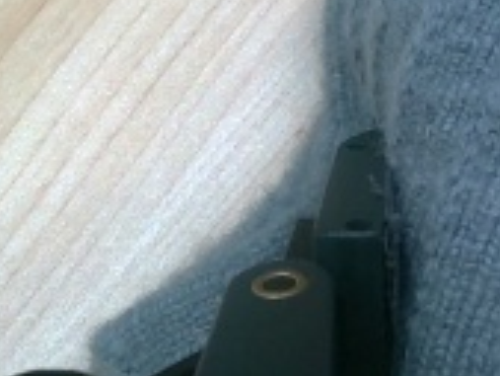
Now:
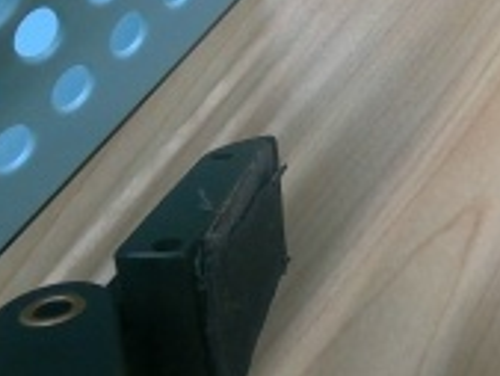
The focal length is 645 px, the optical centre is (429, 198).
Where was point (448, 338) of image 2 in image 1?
out of view
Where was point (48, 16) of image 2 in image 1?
out of view
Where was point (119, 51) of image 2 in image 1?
out of view
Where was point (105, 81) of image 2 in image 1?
out of view
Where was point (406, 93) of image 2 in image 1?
out of view
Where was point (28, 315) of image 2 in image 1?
on the gripper
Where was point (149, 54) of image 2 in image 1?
out of view
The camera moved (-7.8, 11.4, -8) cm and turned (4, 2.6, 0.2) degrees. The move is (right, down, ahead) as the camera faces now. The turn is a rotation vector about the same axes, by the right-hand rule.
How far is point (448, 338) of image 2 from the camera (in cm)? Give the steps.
Same point in image 1: out of view, so can't triangulate
Depth ≈ 12.8 cm
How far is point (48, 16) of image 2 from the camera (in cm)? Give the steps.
Same point in image 1: out of view, so can't triangulate
Depth ≈ 10.2 cm
